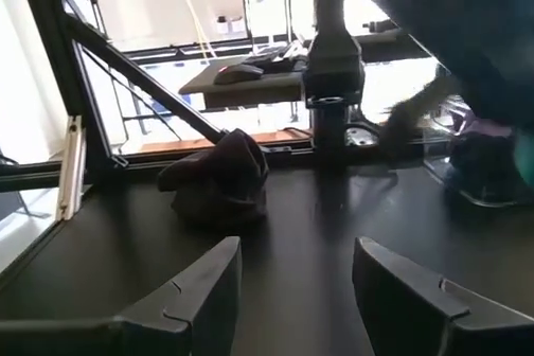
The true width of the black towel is 12 cm.
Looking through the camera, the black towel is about 37 cm away.
